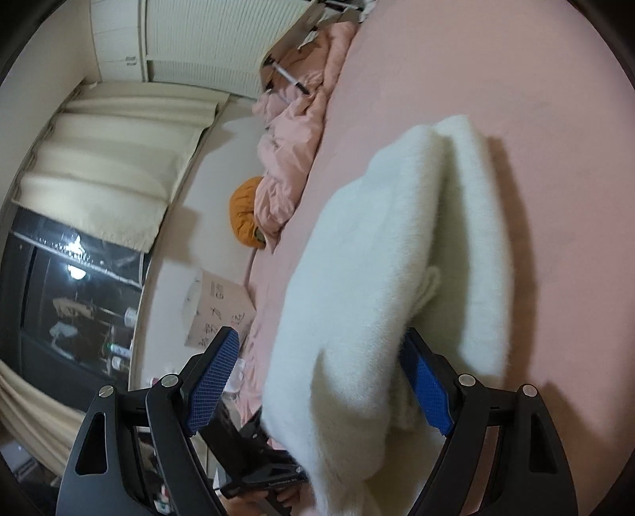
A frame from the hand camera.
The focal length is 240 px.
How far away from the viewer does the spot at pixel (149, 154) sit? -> 1.080 m
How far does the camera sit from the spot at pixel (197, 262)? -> 1.128 m
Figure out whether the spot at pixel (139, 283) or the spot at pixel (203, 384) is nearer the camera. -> The spot at pixel (203, 384)
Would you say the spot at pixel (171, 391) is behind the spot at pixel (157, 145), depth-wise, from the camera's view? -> No
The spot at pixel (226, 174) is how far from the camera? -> 1.163 m
